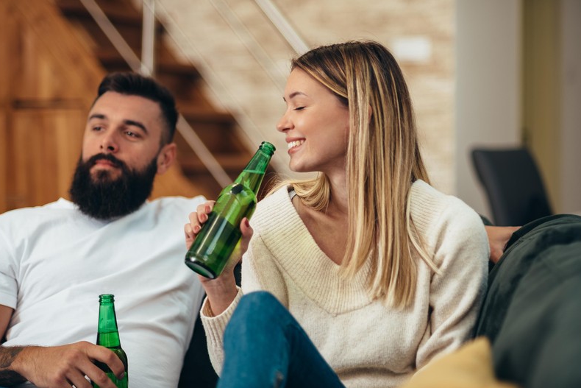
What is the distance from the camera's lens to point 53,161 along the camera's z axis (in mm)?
3862

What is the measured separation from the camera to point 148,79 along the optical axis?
2.16 meters

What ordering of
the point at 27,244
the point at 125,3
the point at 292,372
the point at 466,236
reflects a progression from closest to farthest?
the point at 292,372 → the point at 466,236 → the point at 27,244 → the point at 125,3

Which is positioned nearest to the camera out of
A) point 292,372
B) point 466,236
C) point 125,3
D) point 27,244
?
point 292,372

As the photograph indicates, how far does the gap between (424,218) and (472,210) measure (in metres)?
0.10

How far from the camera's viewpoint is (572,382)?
0.79 meters

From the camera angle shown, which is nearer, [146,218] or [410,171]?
[410,171]

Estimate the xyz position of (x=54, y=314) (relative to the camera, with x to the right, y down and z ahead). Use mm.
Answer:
(-568, 289, 1765)

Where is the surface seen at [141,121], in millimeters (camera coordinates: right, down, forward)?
(-422, -206, 2076)

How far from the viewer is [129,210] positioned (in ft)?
6.46

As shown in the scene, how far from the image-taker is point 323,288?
1.58 metres

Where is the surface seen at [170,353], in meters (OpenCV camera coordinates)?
(-0.29, 0.38, 1.76)

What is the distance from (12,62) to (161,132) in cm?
217

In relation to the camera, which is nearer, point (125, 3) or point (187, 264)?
point (187, 264)

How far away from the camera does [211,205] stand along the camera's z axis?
1.42 m

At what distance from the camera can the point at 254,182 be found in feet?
5.05

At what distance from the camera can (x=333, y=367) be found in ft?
5.01

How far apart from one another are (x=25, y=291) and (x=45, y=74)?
2.24 meters

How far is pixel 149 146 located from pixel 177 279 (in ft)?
1.46

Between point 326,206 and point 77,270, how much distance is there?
65 centimetres

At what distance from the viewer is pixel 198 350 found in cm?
189

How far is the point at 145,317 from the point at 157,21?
116 inches
